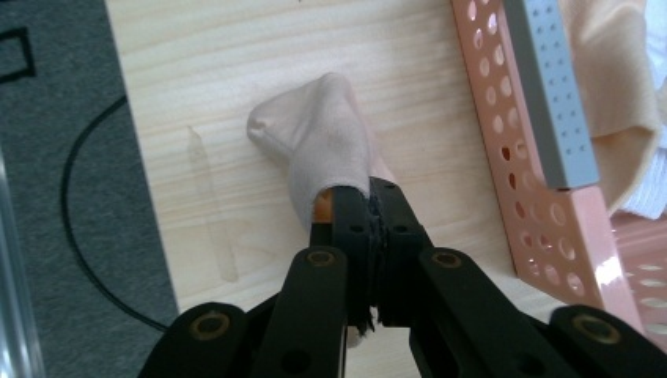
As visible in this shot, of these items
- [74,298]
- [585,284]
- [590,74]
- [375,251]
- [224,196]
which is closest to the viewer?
[375,251]

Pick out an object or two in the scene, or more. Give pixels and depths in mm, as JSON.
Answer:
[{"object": "basket", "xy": [543, 205], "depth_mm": 150}, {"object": "beige sock", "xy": [318, 148], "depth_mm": 132}]

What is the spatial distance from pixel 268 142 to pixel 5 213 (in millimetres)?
980

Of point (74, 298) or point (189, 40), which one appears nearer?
point (189, 40)

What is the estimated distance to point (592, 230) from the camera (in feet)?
0.37

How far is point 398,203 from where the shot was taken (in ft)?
0.32

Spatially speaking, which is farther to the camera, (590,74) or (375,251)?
(590,74)

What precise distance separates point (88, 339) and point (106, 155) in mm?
443

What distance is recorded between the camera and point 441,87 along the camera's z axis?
0.643 feet

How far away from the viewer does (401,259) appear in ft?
0.27

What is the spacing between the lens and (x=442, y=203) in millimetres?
194

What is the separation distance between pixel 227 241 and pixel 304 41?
0.397ft

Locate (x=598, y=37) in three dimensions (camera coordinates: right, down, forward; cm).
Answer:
(11.7, -6.7, 14.9)

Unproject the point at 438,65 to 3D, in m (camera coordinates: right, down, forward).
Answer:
(0.060, -0.071, 0.196)

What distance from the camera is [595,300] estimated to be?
12.0cm

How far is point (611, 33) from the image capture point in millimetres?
146

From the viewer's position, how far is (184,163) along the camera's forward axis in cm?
19.1

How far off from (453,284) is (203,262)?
15.7 cm
